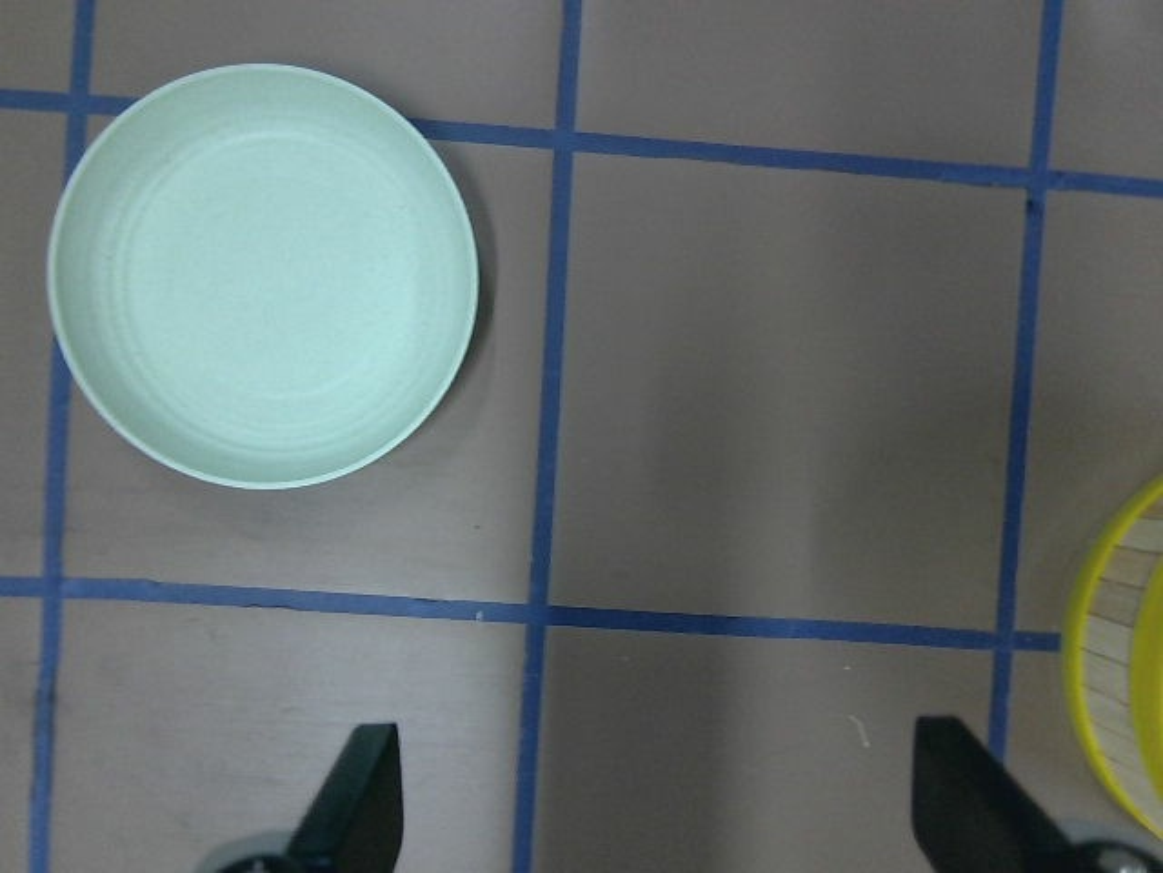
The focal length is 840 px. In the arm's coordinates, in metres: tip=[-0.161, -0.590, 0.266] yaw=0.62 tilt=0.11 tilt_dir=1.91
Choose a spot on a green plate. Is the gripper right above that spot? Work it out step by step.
Green plate: pixel (264, 253)
Going straight down, the gripper lands at: (595, 553)
Gap right in the picture ~ -0.164 m
Gap up in the picture ~ 0.151 m
Picture right, in the arm's axes = (cos(yaw), sin(yaw)) = (cos(0.62), sin(0.62)) = (0.814, 0.581)
Picture up, in the arm's axes = (-sin(yaw), cos(yaw)) = (-0.581, 0.814)
Move = gap right * picture right + gap up * picture up = -0.164 * (0.814, 0.581) + 0.151 * (-0.581, 0.814) = (-0.221, 0.028) m
Goal = tip + move = (-0.161, -0.590) + (-0.221, 0.028) = (-0.382, -0.562) m
Length of the move = sqrt((-0.221)**2 + 0.028**2) = 0.223 m
Lined up (within 0.02 m)? 0.223 >= 0.02, so no
